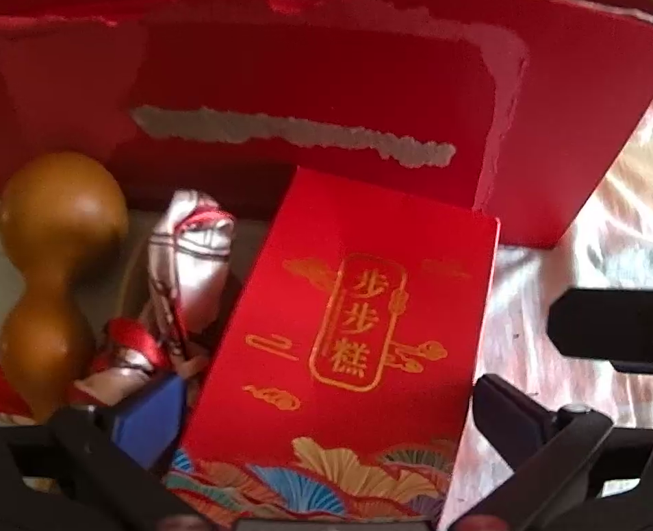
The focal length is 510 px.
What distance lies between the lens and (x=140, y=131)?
185 millimetres

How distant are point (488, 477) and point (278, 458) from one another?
0.293 ft

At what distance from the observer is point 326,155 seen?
0.625 feet

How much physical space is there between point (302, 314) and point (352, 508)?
0.211 feet

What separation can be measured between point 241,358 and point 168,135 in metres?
0.09

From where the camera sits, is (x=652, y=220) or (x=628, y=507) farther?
(x=652, y=220)

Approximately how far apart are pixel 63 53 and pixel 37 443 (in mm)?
133

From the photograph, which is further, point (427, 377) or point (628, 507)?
point (427, 377)

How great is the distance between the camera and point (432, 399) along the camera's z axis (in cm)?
15.3

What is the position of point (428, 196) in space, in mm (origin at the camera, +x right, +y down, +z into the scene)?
(42, -28, 206)

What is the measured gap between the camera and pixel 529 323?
21.3 centimetres

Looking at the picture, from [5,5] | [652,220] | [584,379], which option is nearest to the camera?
[5,5]

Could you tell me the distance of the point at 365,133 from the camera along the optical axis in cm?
17.8

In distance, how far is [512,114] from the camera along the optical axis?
16.3cm

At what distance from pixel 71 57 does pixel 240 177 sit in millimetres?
84

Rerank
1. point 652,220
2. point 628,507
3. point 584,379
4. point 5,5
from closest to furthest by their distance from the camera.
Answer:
point 628,507 < point 5,5 < point 584,379 < point 652,220

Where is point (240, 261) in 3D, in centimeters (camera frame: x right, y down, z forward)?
(-3.8, -0.2, 22.4)

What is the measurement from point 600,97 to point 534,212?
0.07m

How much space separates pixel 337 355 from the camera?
0.16 meters

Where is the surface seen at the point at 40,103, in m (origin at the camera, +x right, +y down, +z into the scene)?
(-0.114, -0.064, 0.172)

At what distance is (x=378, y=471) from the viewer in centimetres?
14.1

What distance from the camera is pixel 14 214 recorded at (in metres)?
0.17

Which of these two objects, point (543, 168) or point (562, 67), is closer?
point (562, 67)
